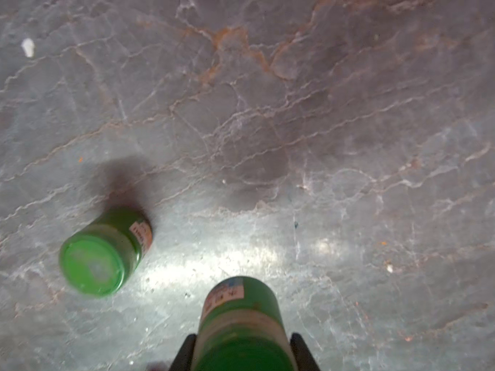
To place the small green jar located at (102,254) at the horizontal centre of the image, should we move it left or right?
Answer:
right
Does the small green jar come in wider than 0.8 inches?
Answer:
Yes
